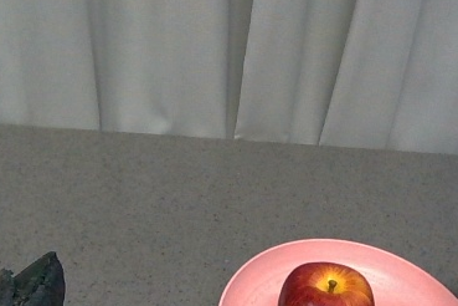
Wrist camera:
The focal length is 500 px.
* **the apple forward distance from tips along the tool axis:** 7.8 inches
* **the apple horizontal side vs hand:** right
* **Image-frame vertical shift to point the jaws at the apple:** down
